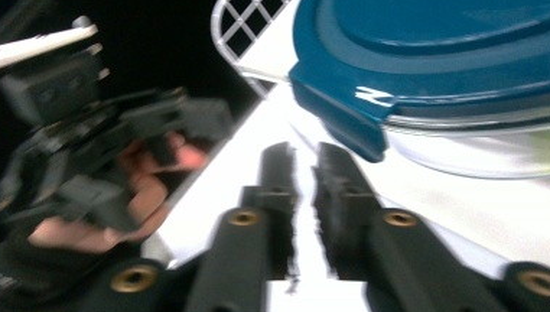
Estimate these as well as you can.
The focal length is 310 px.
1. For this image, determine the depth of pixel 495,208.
11.1in
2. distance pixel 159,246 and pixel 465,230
18.2in
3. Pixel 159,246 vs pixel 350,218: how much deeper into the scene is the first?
18.4in
